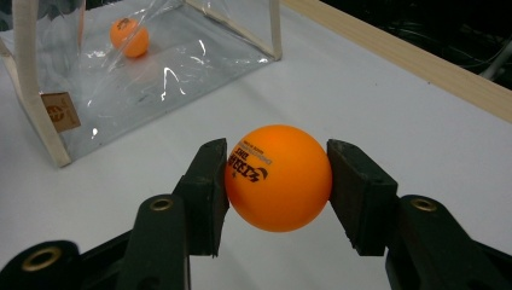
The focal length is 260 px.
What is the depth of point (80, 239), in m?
0.178
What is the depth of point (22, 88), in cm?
18.1
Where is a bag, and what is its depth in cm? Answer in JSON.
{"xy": [94, 92], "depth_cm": 27.4}
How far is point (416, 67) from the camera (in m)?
0.339
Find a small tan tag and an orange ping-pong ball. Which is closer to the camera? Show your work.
Small tan tag: pixel (57, 102), depth ≈ 19.9 cm
Orange ping-pong ball: pixel (278, 174), depth ≈ 8.2 cm
Depths: 8.2 < 19.9
Closer to the camera: orange ping-pong ball
